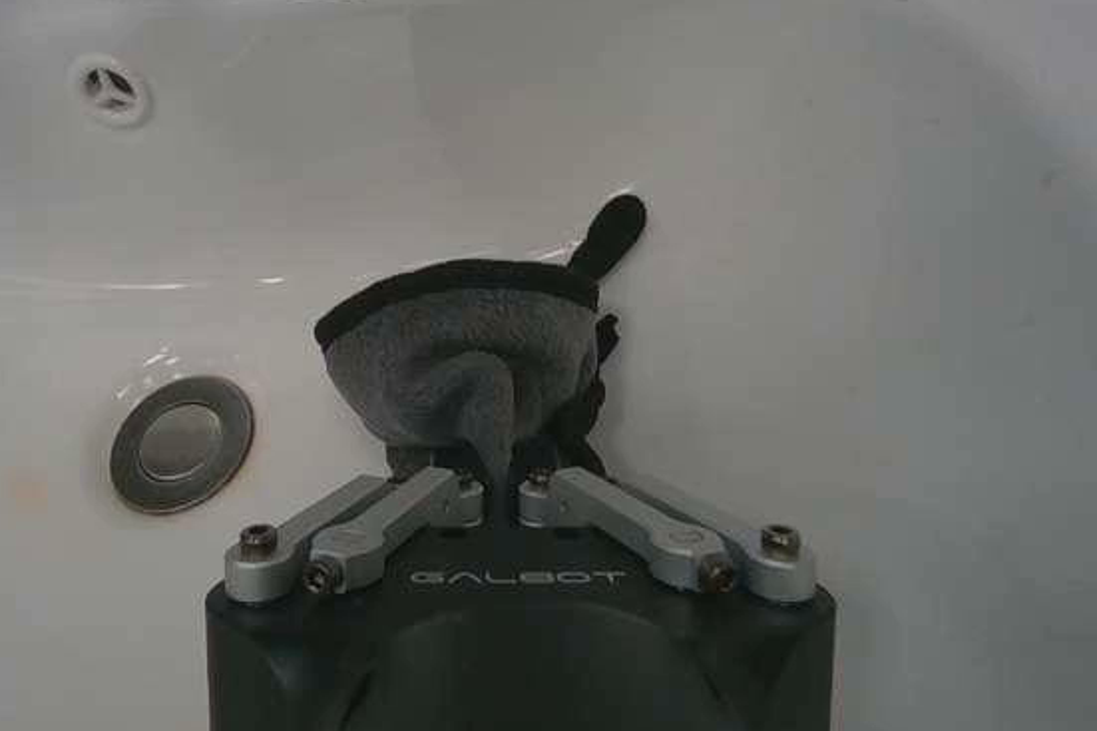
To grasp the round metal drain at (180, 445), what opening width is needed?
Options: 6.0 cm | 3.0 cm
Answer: 6.0 cm
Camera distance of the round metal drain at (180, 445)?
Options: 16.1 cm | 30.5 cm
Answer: 30.5 cm
